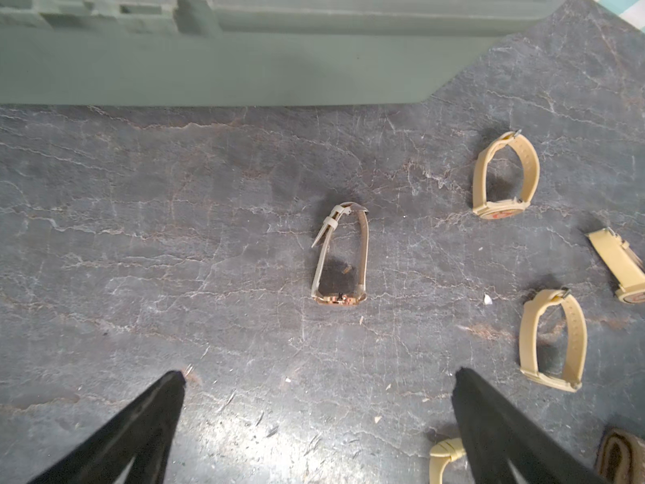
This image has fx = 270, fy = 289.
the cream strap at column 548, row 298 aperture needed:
6 centimeters
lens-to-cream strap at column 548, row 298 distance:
23 centimeters
